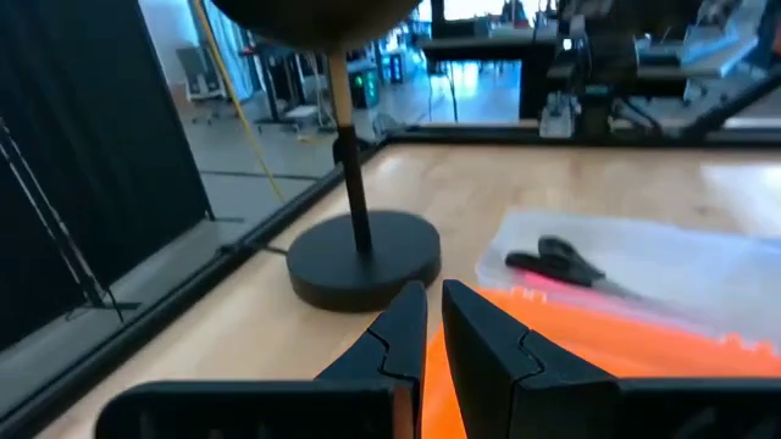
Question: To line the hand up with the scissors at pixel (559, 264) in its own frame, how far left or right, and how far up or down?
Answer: Go 13.4 centimetres to the right and 9.6 centimetres down.

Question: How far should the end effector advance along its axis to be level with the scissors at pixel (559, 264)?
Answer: Roughly 21.7 centimetres.

